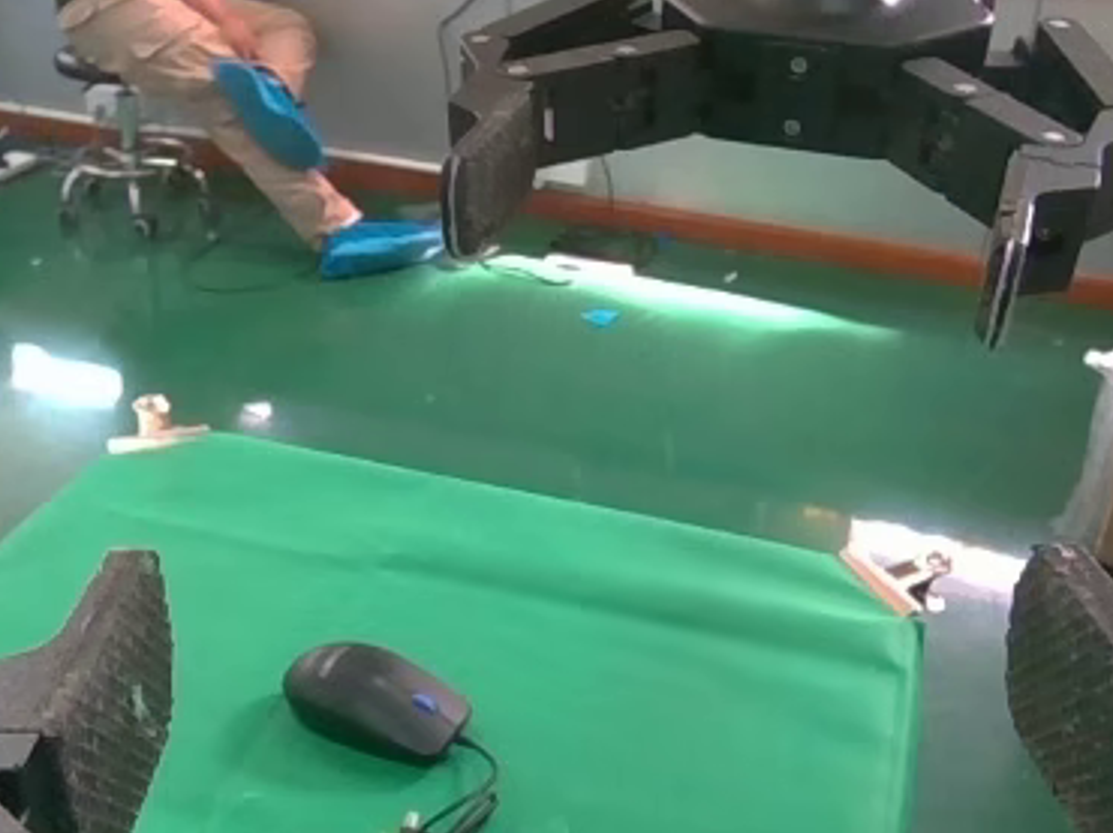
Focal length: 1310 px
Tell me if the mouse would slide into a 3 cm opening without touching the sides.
no
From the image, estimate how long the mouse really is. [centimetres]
10.4 cm
